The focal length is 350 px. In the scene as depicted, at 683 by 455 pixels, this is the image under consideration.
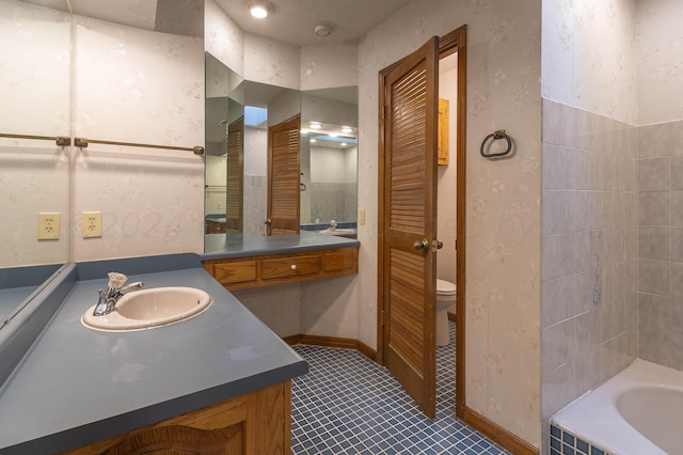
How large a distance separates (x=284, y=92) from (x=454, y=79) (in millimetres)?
1626

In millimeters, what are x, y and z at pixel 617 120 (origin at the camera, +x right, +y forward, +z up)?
(1510, 1907, 587)

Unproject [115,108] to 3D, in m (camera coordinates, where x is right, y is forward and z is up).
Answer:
(-1.07, 1.65, 0.56)

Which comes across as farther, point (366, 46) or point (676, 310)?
point (366, 46)

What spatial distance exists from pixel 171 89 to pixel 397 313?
5.89 feet

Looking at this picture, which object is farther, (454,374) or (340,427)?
(454,374)

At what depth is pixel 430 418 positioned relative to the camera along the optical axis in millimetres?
1810

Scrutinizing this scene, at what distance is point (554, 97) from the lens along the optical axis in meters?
1.51

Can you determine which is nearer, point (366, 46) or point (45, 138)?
point (45, 138)

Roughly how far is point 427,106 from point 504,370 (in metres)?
1.32

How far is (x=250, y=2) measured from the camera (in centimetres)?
209

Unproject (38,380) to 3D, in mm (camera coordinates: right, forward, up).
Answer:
(-613, 706, -310)

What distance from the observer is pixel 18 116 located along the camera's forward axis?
1068mm

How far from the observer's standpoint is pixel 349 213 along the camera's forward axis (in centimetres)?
271

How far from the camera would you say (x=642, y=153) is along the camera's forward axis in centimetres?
203

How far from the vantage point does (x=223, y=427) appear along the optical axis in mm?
723

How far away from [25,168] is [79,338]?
0.65 metres

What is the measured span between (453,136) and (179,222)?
257 cm

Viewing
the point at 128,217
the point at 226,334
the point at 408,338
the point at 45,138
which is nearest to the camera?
the point at 226,334

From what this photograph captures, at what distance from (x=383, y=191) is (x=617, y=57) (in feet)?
4.82

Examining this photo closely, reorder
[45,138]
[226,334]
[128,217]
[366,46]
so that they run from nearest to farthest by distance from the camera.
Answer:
1. [226,334]
2. [45,138]
3. [128,217]
4. [366,46]

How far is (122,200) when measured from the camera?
1687mm

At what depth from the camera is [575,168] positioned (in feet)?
5.32
